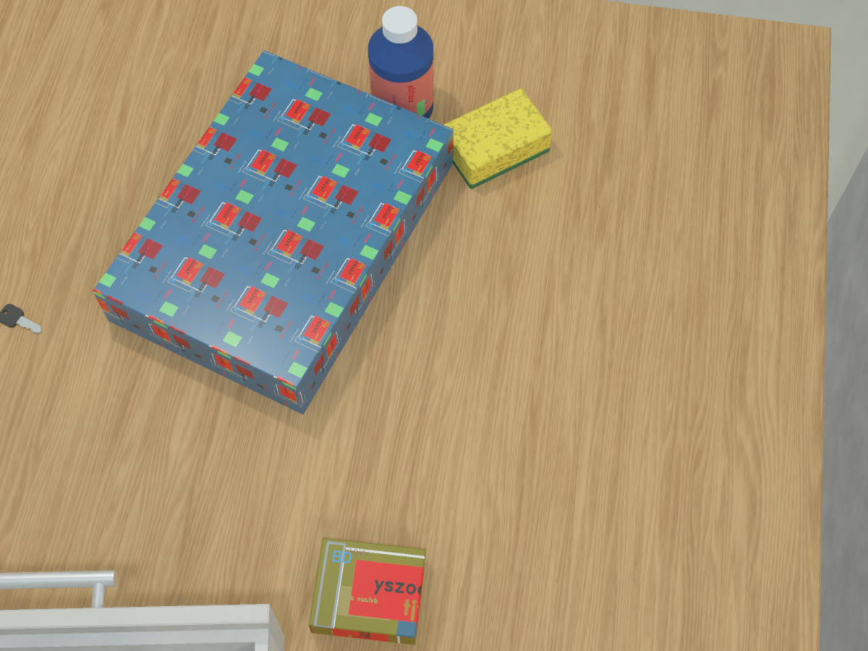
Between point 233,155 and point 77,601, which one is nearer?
point 77,601

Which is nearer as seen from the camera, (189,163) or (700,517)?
(700,517)

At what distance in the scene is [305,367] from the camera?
1.009 m

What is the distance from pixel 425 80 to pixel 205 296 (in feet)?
0.922

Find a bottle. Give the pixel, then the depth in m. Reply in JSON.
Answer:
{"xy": [402, 62], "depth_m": 1.099}

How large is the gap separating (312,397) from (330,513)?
10.1cm

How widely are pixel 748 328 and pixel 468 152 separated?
0.949ft

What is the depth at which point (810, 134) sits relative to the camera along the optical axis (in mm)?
1177

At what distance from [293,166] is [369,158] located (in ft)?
0.219

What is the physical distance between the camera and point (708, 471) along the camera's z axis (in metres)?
1.030

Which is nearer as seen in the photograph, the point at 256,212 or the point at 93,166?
the point at 256,212

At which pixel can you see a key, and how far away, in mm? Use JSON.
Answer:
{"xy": [17, 319], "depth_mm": 1088}

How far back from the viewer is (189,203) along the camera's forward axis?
1078 mm

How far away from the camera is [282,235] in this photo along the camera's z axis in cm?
106.3

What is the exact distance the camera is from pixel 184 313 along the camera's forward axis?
1031 millimetres

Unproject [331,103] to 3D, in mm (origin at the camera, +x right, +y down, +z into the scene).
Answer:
(-91, -198, 1124)

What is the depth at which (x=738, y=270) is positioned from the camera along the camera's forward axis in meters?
1.113

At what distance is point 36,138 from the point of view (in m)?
1.176

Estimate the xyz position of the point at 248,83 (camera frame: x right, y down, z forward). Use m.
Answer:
(-0.167, -0.217, 1.134)
